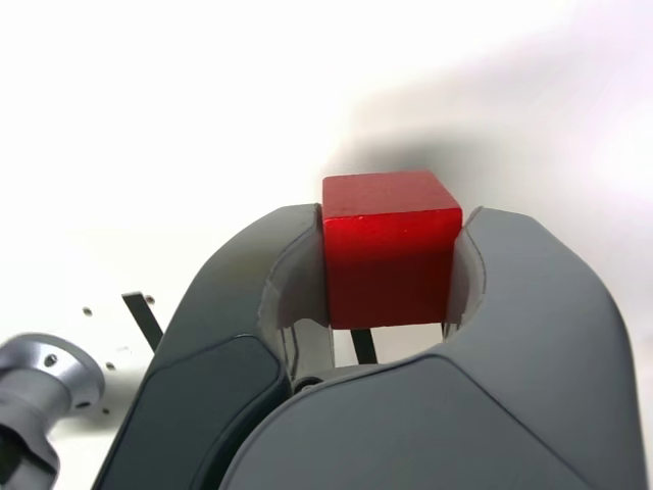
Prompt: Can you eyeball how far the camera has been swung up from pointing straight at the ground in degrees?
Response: 28 degrees

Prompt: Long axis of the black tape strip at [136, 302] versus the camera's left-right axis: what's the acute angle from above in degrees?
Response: 76 degrees

